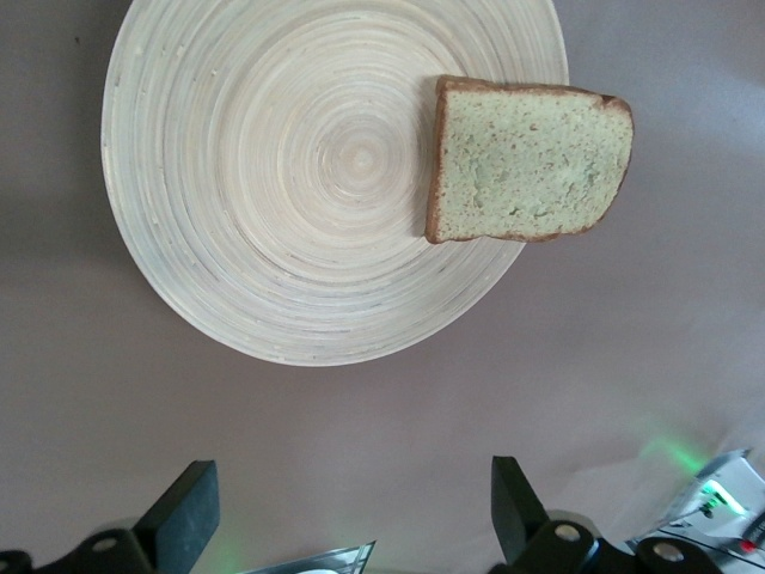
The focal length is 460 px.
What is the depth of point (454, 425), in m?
0.55
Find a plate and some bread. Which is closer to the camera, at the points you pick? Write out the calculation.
Plate: pixel (267, 128), depth ≈ 28.1 cm
Bread: pixel (530, 168), depth ≈ 32.7 cm
Compare the depths: 28.1 < 32.7
Closer: plate
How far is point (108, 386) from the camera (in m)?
0.34
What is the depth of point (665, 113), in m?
0.42
